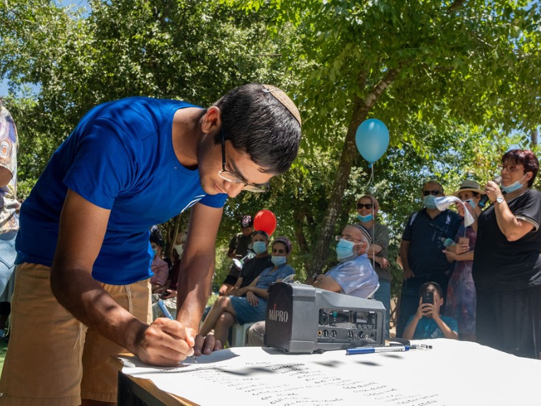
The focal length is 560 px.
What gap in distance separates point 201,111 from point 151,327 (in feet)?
2.36

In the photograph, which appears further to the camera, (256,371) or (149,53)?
(149,53)

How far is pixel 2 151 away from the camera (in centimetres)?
243

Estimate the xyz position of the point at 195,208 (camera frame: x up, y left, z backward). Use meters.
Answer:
(-0.02, 0.29, -2.13)

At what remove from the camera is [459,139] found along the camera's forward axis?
1969cm

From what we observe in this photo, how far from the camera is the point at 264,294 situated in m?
6.34

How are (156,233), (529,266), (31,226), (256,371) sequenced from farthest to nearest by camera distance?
(156,233), (529,266), (31,226), (256,371)

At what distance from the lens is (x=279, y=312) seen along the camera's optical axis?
1964mm

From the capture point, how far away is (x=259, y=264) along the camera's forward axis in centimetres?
722

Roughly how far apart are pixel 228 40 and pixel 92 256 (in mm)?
12313

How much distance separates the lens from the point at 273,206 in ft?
58.1

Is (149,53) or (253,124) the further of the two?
(149,53)

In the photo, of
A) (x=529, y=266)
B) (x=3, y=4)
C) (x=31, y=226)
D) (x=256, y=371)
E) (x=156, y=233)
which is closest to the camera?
(x=256, y=371)

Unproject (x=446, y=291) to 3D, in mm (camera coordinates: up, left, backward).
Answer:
(-852, -1700, -5393)

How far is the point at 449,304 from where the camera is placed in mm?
5217

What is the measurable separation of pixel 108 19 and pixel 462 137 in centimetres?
1279

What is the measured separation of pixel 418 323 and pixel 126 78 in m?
9.39

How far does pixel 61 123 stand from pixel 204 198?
42.8 ft

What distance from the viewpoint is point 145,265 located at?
208cm

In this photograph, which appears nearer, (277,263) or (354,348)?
(354,348)

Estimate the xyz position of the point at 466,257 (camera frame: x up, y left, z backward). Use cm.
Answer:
(-50, -182, -518)

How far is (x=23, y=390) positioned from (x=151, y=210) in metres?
0.67

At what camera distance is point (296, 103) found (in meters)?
9.10
